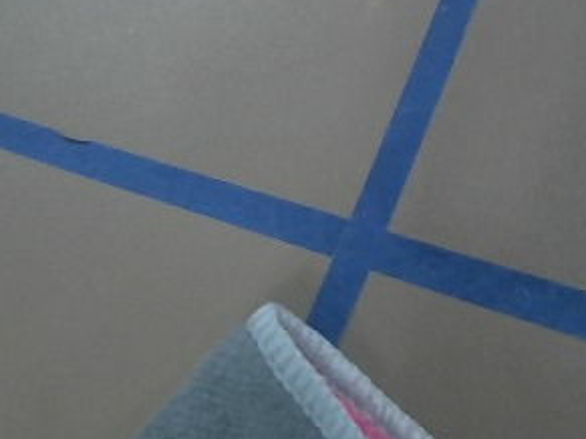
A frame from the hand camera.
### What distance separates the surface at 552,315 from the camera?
Roughly 0.195 metres.

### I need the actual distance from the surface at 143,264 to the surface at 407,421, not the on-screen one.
Roughly 0.088 metres.

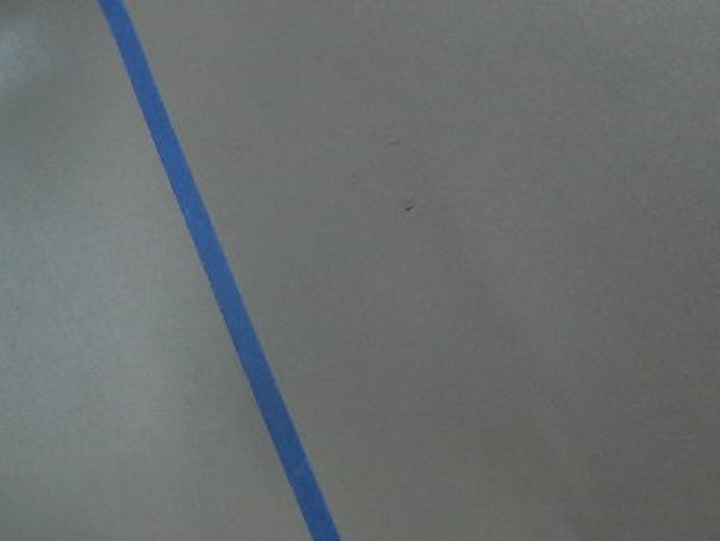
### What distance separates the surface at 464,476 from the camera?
Roughly 0.220 metres.

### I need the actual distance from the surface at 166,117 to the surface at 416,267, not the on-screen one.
Roughly 0.118 metres.

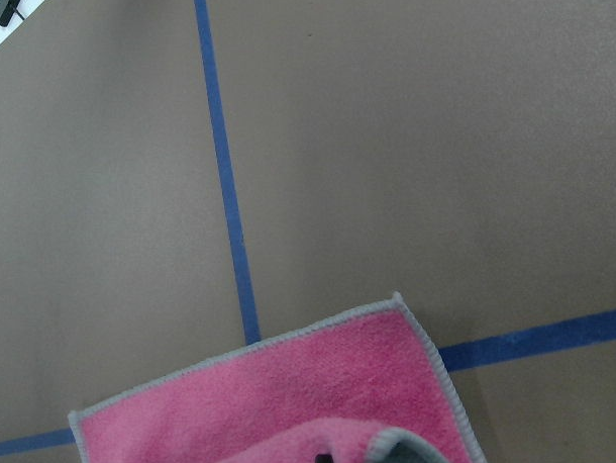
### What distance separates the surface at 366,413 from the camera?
Roughly 0.208 metres.

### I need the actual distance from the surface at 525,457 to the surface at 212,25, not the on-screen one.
Roughly 0.302 metres.

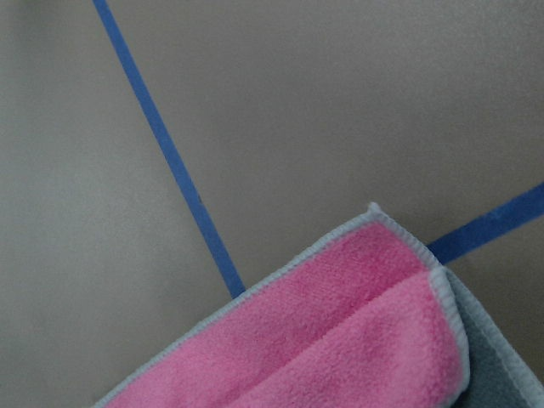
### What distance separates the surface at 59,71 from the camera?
Roughly 0.296 metres.

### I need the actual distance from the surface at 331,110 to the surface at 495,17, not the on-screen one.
Roughly 0.074 metres.

